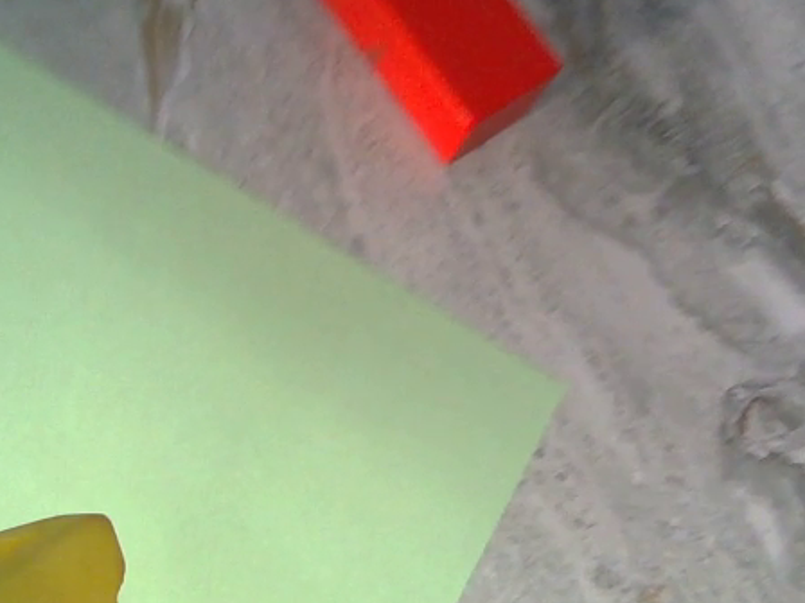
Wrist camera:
Question: The red rectangular block is how far from the camera, in inches?
Answer: Around 6.4 in.

Question: How far should the fingers shift up or down, in the wrist frame, to be in line with the red rectangular block, in inches?
Answer: That's 2.3 in up, gripper frame.

Question: Could you work out how far sideways the hand needs to shift to line up with the red rectangular block, in inches?
Answer: 0.3 in left, approximately.

